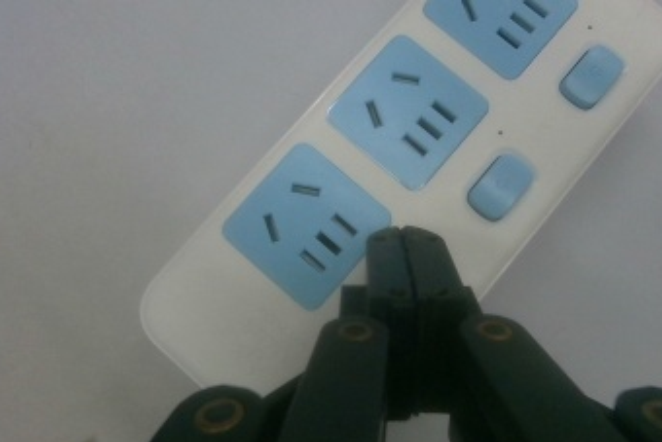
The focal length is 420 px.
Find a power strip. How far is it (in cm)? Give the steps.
Position in the image: (444, 141)
Opposite edges: (322, 96), (504, 266)
Size in pixels = √((504 - 322)² + (266 - 96)²) = 249 px
Actual size ≈ 6.9 cm
Depth = focal length · actual size / size in pixels = 420 · 6.9 / 249 = 11.6 cm
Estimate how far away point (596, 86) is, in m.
0.118
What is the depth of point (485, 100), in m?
0.119
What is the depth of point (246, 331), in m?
0.111
